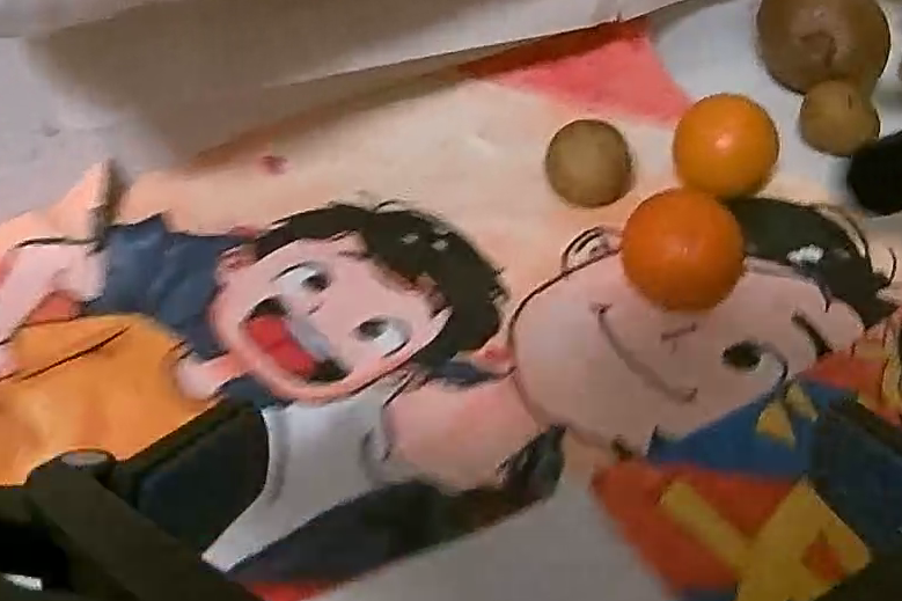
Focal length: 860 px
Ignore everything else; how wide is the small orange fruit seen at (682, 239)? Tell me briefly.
Roughly 33 mm.
